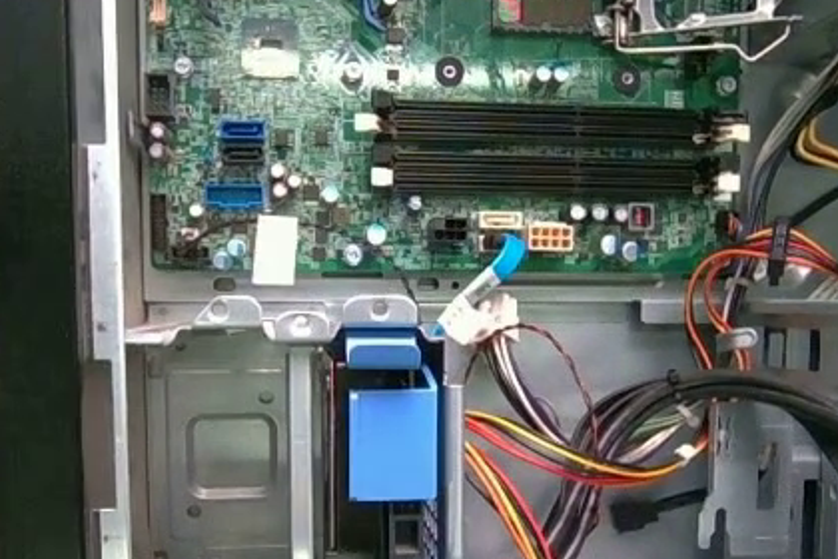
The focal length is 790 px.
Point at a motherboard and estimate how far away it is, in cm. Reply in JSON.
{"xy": [382, 64], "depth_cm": 31.5}
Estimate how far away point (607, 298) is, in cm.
34.3
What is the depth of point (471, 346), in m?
0.333
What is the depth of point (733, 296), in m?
0.324
